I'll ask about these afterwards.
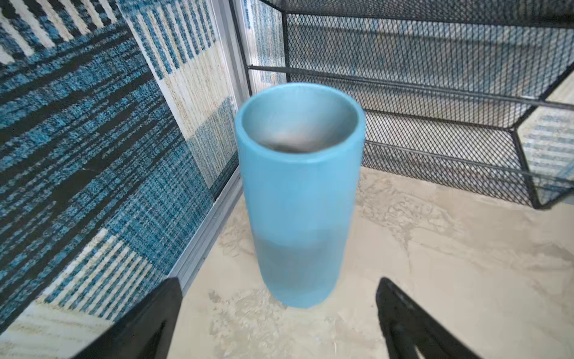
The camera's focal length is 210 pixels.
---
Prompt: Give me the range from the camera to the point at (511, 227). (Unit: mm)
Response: 285 mm

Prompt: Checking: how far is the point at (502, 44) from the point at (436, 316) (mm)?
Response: 283 mm

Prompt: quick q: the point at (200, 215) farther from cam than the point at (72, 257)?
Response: Yes

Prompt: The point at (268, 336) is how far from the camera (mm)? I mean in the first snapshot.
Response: 226 mm

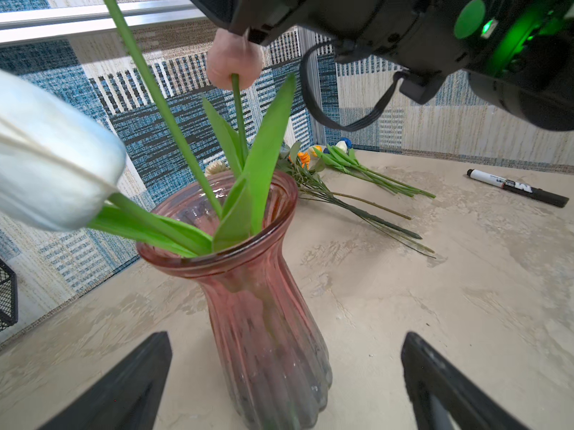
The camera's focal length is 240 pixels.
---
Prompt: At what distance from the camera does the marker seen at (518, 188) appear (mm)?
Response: 420 mm

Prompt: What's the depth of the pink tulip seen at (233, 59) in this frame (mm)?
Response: 143 mm

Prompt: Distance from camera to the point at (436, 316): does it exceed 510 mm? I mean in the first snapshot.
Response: No

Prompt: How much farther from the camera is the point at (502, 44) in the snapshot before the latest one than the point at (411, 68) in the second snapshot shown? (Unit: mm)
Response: 76 mm

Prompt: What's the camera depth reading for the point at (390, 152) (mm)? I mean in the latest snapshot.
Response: 717 mm

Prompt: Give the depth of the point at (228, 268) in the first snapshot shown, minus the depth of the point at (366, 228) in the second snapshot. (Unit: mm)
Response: -161 mm

